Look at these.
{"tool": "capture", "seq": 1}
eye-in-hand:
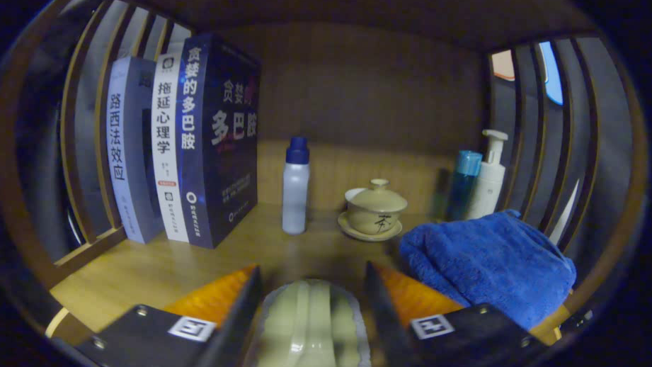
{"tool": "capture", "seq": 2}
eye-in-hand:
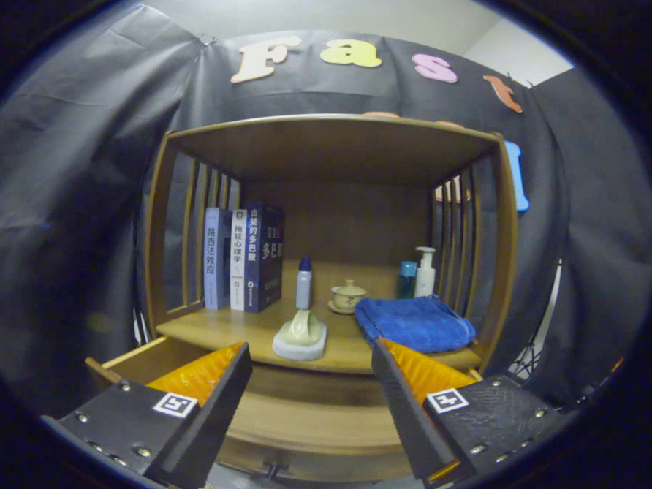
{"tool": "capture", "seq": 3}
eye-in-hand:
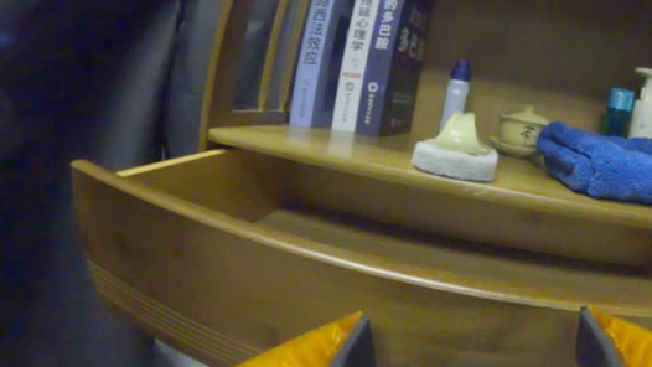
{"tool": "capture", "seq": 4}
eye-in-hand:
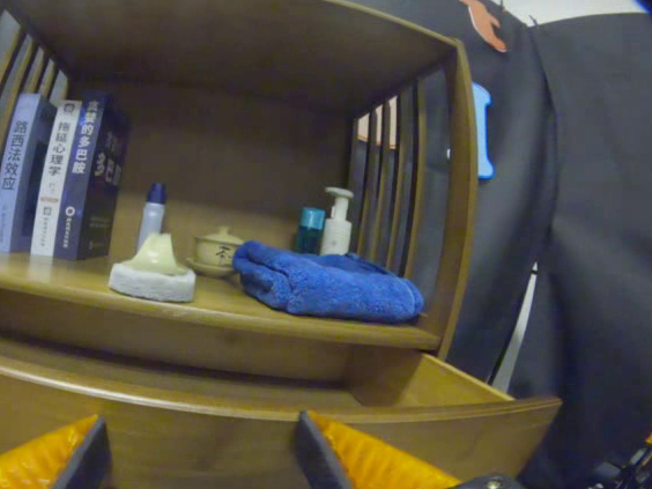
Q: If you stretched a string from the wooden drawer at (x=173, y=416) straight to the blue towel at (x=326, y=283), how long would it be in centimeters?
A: 23.0 centimetres.
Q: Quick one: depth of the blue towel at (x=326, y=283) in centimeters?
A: 34.5 centimetres.
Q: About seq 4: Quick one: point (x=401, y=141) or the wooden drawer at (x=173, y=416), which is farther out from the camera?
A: Point (x=401, y=141).
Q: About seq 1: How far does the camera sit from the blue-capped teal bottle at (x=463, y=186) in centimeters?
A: 29.6 centimetres.
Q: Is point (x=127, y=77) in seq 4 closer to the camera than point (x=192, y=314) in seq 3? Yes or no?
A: No.
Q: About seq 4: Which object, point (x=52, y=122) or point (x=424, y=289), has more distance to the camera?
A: Point (x=424, y=289).
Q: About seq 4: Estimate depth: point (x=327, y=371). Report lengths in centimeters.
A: 48.6 centimetres.
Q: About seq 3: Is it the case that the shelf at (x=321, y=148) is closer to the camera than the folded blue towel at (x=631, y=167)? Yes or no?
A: No.
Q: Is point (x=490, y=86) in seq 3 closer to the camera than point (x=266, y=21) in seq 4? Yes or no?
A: No.
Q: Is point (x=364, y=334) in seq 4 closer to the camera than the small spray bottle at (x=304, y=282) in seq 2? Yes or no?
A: Yes.
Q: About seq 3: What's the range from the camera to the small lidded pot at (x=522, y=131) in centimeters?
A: 48.5 centimetres.
